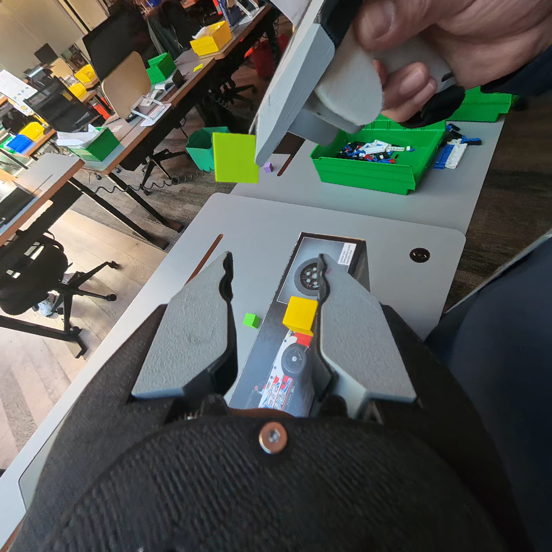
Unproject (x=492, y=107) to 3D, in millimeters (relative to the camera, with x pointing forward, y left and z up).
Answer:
(603, -565, 438)

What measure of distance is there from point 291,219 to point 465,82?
0.491 metres

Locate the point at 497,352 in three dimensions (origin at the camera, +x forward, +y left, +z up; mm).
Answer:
(155, -148, -51)

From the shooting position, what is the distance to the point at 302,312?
189mm

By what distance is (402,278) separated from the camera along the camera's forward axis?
45.6cm

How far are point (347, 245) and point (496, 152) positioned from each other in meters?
1.796

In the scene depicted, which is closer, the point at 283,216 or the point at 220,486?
the point at 220,486

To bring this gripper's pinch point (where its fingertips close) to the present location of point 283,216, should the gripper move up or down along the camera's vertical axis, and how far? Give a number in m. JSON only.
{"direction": "up", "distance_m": 0.156}

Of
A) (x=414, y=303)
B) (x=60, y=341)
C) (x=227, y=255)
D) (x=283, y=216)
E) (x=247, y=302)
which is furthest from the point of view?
(x=60, y=341)

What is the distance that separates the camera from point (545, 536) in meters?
0.111

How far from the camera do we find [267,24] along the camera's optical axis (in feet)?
6.897

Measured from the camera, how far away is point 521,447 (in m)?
0.129

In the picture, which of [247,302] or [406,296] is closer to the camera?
[406,296]

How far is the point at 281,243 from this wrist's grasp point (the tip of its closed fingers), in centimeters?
46.7

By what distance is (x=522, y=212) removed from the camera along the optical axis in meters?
1.153

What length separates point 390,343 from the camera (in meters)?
0.076

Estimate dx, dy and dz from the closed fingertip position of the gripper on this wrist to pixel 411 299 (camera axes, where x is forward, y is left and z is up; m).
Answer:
(0.280, -0.252, -0.058)

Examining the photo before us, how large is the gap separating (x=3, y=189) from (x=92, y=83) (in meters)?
2.851

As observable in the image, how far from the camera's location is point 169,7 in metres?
2.211

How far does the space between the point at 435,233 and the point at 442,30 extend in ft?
1.339

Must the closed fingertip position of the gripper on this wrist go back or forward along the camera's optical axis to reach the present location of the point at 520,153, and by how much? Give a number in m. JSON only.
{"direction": "forward", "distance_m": 1.148}

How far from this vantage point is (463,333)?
197 mm

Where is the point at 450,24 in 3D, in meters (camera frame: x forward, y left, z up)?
(0.128, -0.096, 0.139)

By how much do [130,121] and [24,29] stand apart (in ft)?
19.414

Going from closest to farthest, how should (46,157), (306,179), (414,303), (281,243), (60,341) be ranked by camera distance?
1. (414,303)
2. (281,243)
3. (306,179)
4. (46,157)
5. (60,341)

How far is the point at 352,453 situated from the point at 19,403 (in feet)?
9.250

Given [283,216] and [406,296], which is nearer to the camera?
[406,296]
